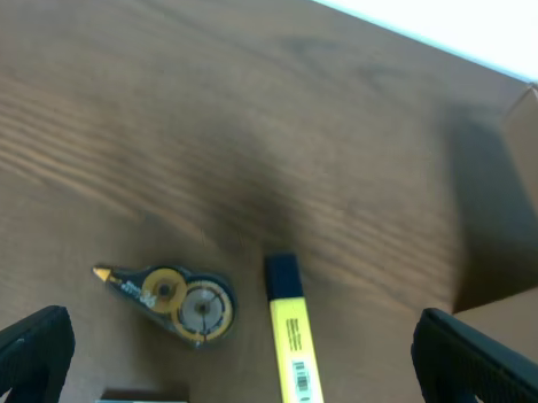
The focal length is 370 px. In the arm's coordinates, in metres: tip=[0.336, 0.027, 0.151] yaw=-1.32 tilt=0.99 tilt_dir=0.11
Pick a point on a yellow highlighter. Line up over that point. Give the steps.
Yellow highlighter: at (289, 316)
Spot straight below the gripper: (183, 376)
Gap right in the picture ≈ 0.066 m
Gap up in the picture ≈ 0.037 m
Picture right, in the arm's axes = (cos(yaw), sin(yaw)) = (cos(-1.32), sin(-1.32)) = (0.248, -0.969)
Picture up, in the arm's axes = (-sin(yaw), cos(yaw)) = (0.969, 0.248)
Move = gap right · picture right + gap up · picture up = 0.066 · (0.248, -0.969) + 0.037 · (0.969, 0.248) = (0.052, -0.055) m
Goal = tip + move = (0.336, 0.027) + (0.052, -0.055) = (0.388, -0.028) m
Length of the move = √(0.052² + (-0.055)²) = 0.076 m
Already lined up (within 0.02 m)? 0.076 ≥ 0.02, so no
